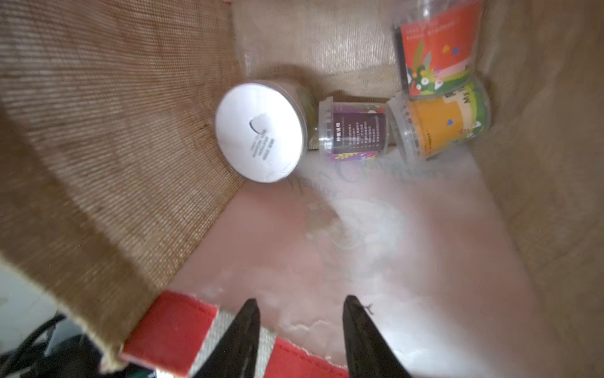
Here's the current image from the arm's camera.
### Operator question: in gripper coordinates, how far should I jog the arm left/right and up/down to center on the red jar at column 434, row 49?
right by 9.6 centimeters, up by 10.3 centimeters

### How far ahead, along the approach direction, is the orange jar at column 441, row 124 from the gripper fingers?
12.0 centimeters

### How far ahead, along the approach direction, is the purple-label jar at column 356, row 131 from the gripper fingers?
13.3 centimeters

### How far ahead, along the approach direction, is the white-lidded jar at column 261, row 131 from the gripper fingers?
11.8 centimeters

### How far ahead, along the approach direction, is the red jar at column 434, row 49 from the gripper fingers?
11.8 centimeters

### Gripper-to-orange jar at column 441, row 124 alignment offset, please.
right by 11.8 centimeters, up by 5.2 centimeters

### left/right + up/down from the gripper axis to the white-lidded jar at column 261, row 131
left by 3.5 centimeters, up by 4.8 centimeters

